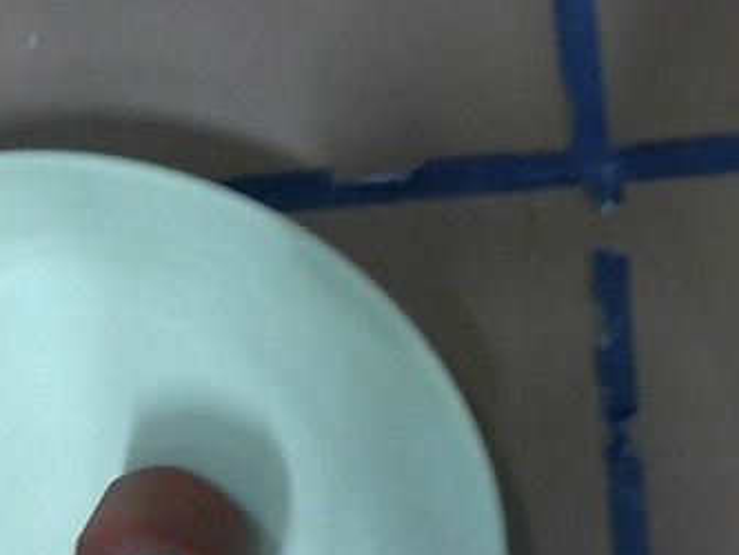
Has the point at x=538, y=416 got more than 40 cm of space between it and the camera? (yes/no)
No.
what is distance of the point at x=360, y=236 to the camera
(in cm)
25.0 cm.
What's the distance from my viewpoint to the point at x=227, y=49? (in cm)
24.0 cm.
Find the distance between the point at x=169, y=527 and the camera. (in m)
0.240 m.
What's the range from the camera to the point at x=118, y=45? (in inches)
9.5 in.
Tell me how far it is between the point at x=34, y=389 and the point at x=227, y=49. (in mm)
97 mm.
